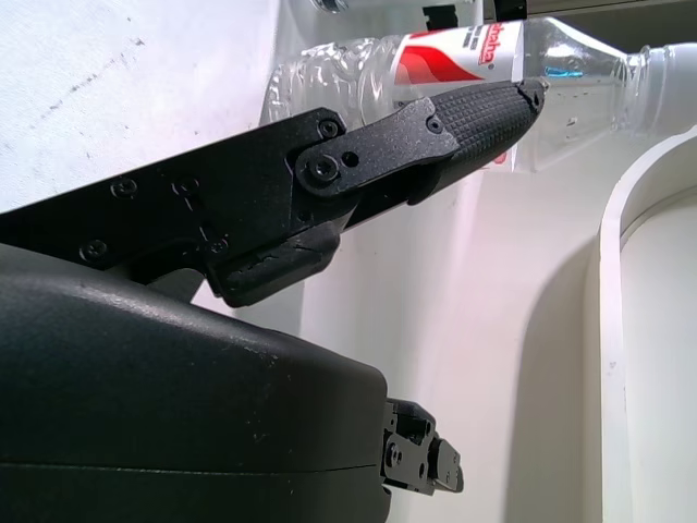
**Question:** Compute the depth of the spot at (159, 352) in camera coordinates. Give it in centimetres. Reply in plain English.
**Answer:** From where the picture was taken, the spot at (159, 352) is about 5.4 cm away.

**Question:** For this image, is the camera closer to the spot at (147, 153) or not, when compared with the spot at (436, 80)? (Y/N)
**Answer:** Y

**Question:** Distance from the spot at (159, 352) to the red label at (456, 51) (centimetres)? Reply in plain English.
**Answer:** The red label at (456, 51) and the spot at (159, 352) sit about 18.4 cm from each other.

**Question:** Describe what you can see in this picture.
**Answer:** A black robot gripper reaches in from the left over a white surface. Behind its upper finger, a clear plastic bottle with a red and white label lies on its side. Part of a white object with a raised, curved rim shows at the right edge.

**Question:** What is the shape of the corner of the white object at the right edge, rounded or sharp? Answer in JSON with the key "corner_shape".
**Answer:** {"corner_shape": "rounded"}

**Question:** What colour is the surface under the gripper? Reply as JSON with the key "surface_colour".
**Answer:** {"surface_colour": "white"}

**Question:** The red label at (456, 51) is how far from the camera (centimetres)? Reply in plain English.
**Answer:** The distance between the lens and the red label at (456, 51) is 18.9 cm.

